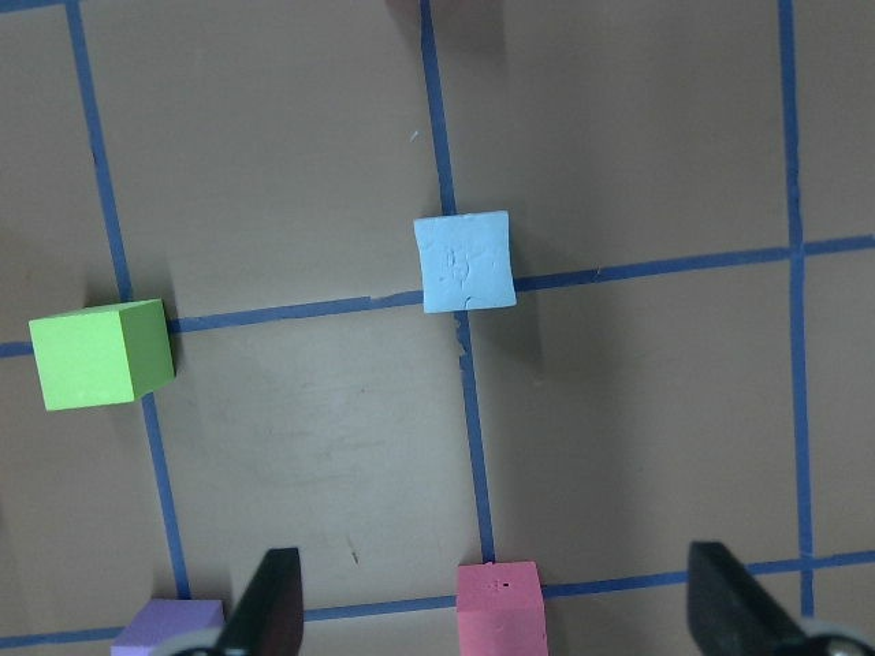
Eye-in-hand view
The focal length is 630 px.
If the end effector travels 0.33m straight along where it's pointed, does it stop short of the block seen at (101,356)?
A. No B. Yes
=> A
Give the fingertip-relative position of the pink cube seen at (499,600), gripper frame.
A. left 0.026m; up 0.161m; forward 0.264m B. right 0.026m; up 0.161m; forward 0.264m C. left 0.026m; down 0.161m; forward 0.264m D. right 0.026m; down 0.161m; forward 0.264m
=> D
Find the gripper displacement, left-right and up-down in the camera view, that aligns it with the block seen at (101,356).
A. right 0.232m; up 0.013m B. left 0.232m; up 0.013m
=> B
